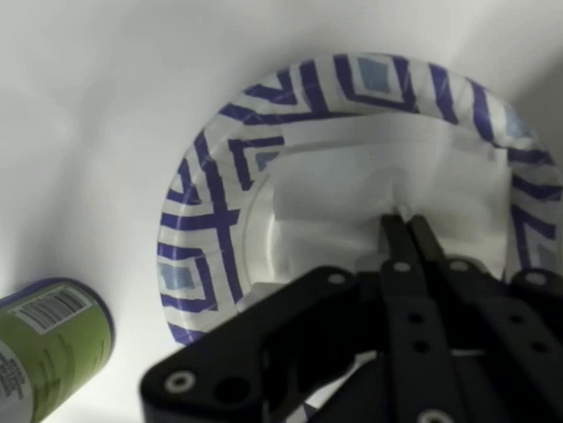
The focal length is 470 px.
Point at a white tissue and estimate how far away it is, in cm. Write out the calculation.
Position in the image: (366, 167)
Edges: (273, 197), (508, 193)
Span in the image = √((508 − 273)² + (197 − 193)²) = 235 px
True span ≈ 8.7 cm
Depth = focal length × true span / span in the image = 470 × 8.7 / 235 = 17.4 cm
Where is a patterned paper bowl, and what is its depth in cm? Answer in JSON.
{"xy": [343, 84], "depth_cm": 16.8}
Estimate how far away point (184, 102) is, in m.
0.203
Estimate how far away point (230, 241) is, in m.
0.185
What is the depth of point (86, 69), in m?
0.205
